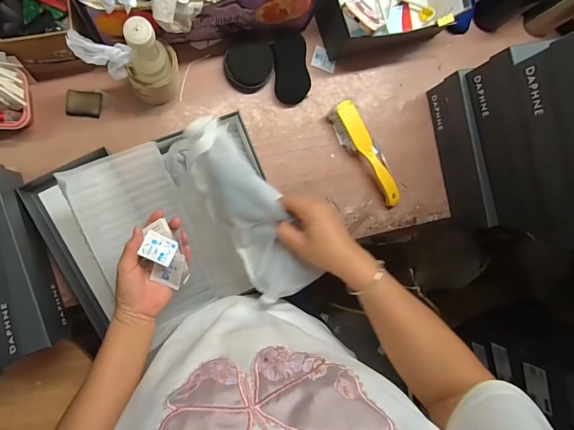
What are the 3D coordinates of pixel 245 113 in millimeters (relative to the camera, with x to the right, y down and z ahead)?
(-83, -201, 662)

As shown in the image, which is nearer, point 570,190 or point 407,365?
point 407,365

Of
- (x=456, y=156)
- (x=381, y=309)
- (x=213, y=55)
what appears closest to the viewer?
(x=381, y=309)

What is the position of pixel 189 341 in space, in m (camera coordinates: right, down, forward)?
(-0.118, 0.152, 0.396)

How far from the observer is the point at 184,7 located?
496mm

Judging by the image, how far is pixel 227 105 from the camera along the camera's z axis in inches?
25.61

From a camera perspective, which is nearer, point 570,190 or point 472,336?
point 570,190

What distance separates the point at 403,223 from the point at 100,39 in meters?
0.665

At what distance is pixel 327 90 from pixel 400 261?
0.569 m

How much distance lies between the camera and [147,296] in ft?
1.432

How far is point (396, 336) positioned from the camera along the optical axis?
419 mm

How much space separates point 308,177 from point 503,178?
336mm

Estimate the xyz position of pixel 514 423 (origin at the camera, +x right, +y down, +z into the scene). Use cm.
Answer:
(17.6, 16.3, 28.7)

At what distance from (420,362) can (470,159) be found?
435mm

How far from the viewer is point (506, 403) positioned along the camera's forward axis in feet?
1.006

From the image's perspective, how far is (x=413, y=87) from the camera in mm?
747

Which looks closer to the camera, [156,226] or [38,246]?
[156,226]

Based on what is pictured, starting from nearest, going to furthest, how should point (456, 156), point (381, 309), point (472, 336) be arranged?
point (381, 309) → point (456, 156) → point (472, 336)

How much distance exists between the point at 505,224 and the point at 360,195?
10.05 inches

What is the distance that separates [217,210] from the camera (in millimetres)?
471

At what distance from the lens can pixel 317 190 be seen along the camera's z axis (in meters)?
0.693

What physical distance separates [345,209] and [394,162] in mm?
143

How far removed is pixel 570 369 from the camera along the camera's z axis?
102.6 cm
